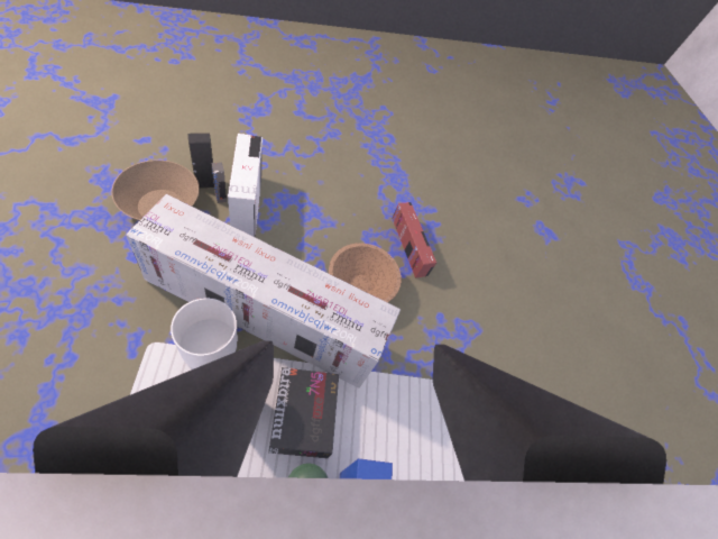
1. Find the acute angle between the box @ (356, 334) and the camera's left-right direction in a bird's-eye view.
24 deg
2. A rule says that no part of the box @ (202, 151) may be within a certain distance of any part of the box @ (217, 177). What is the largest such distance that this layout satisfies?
0.010 meters
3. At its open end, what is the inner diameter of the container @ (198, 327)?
0.055 meters
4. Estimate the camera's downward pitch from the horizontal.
56 deg
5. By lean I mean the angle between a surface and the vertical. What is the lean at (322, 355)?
0 deg
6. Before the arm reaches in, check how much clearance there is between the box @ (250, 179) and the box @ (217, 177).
0.011 meters
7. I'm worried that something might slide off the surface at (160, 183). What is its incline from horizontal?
52 deg
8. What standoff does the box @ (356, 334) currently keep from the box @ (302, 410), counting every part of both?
0.007 meters
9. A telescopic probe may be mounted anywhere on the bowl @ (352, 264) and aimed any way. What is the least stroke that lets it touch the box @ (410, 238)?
0.030 meters
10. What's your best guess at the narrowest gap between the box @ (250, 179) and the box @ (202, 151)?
0.026 meters
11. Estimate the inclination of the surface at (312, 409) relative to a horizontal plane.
0 deg
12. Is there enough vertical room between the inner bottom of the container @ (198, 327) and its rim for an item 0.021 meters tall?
Yes
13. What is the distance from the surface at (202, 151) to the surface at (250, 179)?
0.071 meters
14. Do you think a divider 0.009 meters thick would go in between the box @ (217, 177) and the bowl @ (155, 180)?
Yes
